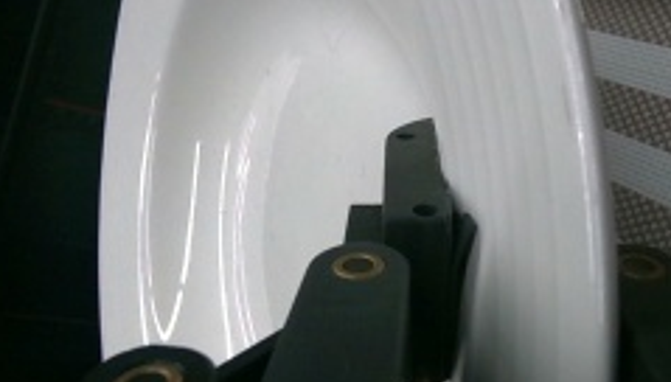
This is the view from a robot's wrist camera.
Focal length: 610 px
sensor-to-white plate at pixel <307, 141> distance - 188 millimeters.
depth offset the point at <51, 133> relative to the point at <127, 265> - 1019 millimeters.
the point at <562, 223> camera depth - 65 millimeters.
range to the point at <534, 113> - 69 millimeters.
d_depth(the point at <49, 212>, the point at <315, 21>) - 1082 millimeters.
